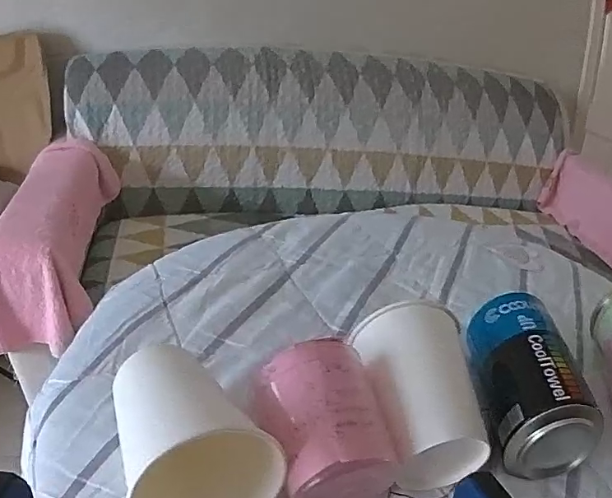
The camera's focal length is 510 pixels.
sensor-to-spot at pixel column 186, row 401 distance: 20.3 cm
the sofa located at column 317, row 132 observed depth: 135.1 cm
distance from the spot at pixel column 395, row 281 to the pink can located at column 334, row 425: 22.7 cm
the sofa located at column 317, row 132 / the spot at pixel column 474, row 83 distance: 55.6 cm
the spot at pixel column 463, row 461 vs the spot at pixel column 363, row 9 nearer: The spot at pixel column 463, row 461
